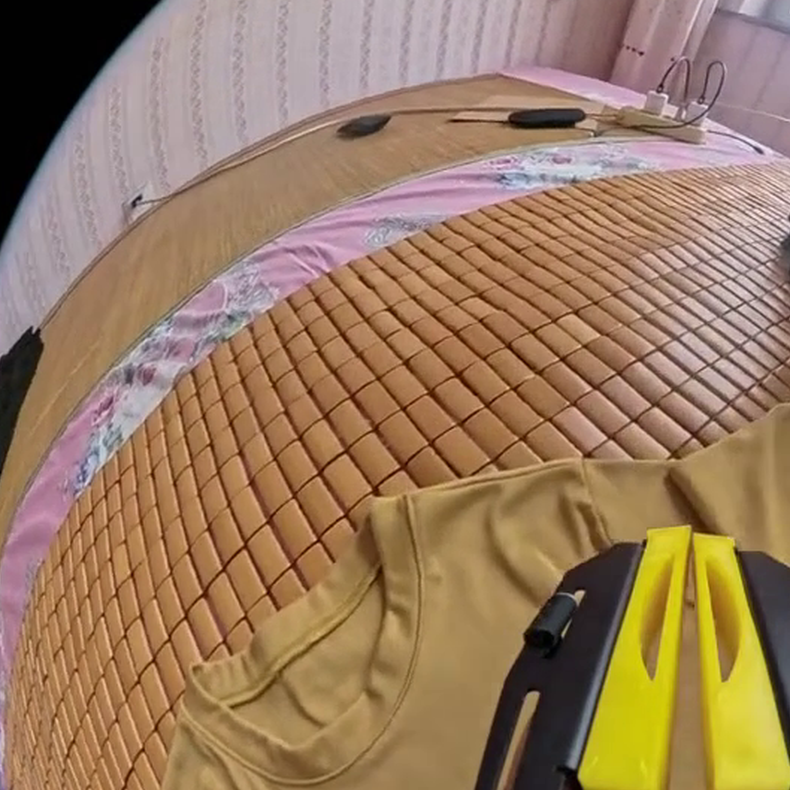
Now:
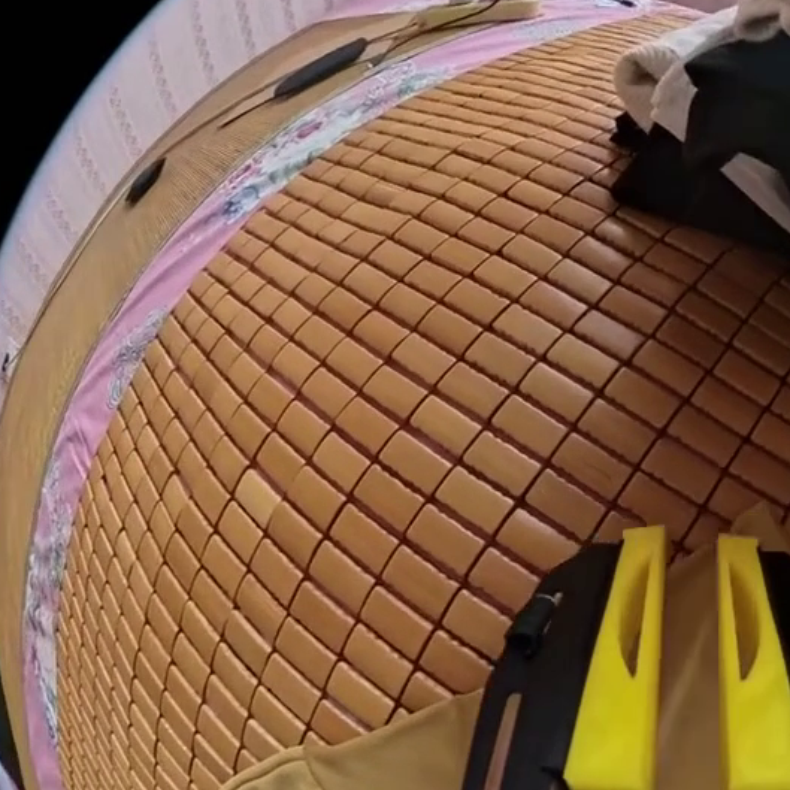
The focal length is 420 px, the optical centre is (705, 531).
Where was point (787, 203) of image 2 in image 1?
out of view
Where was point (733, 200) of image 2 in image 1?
out of view
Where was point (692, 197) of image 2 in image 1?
out of view
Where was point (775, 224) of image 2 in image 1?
out of view
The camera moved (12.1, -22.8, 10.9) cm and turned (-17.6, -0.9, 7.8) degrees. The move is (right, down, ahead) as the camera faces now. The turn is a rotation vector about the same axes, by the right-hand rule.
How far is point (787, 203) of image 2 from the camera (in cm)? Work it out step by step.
Match in image 1: out of view, so can't triangulate
Depth by eye ≈ 20.3 cm
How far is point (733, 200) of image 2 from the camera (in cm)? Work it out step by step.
Match in image 1: out of view, so can't triangulate
Depth by eye ≈ 22.4 cm
